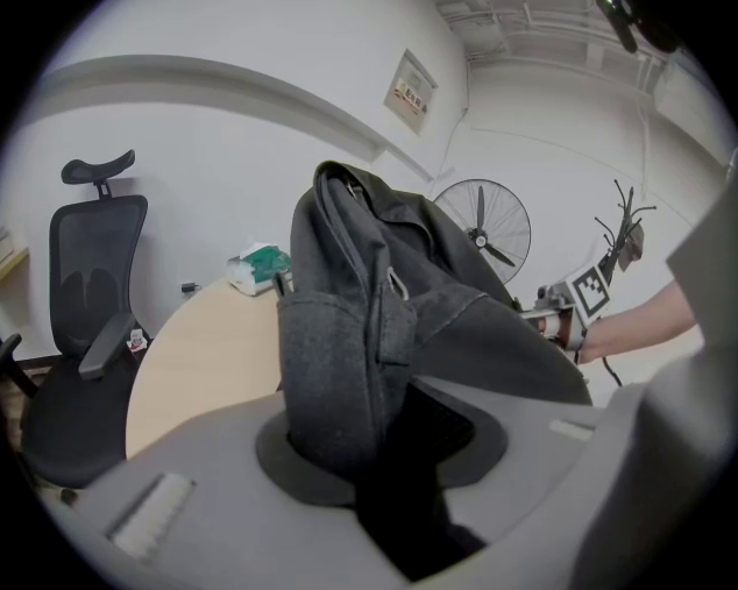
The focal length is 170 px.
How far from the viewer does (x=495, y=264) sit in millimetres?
1048

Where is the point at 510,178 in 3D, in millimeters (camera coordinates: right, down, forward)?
(1186, -981, 1063)

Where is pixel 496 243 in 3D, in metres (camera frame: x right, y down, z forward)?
(0.851, -0.343, 0.994)

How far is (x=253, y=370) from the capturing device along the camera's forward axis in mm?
194

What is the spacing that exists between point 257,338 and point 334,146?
1170 millimetres

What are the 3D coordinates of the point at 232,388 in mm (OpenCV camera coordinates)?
(-162, 110, 164)

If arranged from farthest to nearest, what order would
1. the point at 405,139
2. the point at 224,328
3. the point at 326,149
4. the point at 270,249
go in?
1. the point at 405,139
2. the point at 326,149
3. the point at 270,249
4. the point at 224,328

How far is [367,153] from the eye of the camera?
1.04 m

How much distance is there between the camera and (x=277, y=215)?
2.964 feet

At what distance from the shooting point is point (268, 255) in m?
0.36

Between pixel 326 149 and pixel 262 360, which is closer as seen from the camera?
pixel 262 360

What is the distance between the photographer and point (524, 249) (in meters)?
0.94

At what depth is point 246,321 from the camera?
263 millimetres

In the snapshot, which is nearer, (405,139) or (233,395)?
(233,395)

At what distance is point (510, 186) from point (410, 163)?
87.3 cm

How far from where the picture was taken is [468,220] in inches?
39.04

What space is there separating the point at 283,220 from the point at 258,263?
0.77 m

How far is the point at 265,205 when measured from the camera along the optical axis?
2.718 ft

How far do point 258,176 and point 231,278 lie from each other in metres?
0.76

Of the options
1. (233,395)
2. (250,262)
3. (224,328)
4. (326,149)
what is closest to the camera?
(233,395)

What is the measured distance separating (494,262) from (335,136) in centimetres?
131.3

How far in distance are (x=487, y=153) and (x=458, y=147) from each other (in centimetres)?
28.2

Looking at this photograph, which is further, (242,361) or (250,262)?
(250,262)
